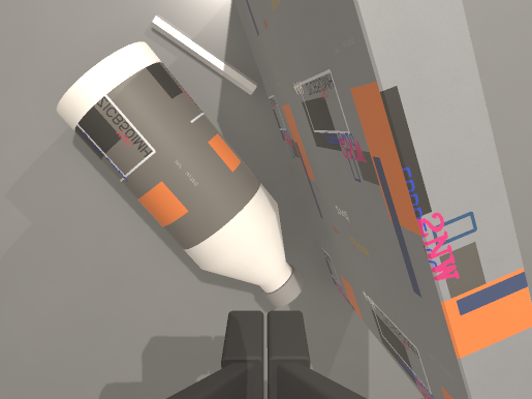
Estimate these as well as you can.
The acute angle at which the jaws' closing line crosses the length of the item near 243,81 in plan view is 34°.
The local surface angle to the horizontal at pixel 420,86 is 0°.
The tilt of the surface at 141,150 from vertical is 79°.
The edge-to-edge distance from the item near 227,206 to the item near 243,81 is 23 mm.
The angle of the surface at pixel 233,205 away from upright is 68°.
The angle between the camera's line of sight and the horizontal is 76°.
